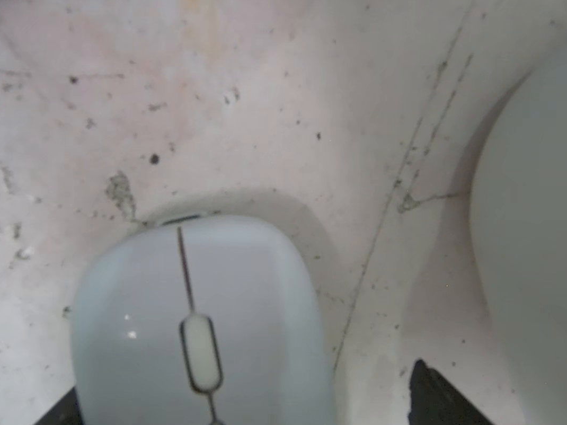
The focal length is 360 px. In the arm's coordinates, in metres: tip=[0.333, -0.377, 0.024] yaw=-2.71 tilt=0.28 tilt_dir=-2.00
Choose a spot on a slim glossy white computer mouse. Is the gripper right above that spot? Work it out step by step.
Slim glossy white computer mouse: at (200, 365)
Where the gripper would land: (261, 392)
Offset right in the image ≈ -0.015 m
Offset up in the image ≈ 0.022 m
Image right, in the arm's axes = (cos(yaw), sin(yaw)) = (cos(-2.71), sin(-2.71)) = (-0.908, -0.418)
Image up, in the arm's axes = (-sin(yaw), cos(yaw)) = (0.418, -0.908)
Move = offset right * image right + offset up * image up = -0.015 * (-0.908, -0.418) + 0.022 * (0.418, -0.908) = (0.023, -0.014) m
New position = tip + move = (0.333, -0.377) + (0.023, -0.014) = (0.356, -0.391) m
Length of the move = sqrt(0.023^2 + (-0.014)^2) = 0.027 m
Lined up (within 0.02 m)? 0.027 >= 0.02, so no
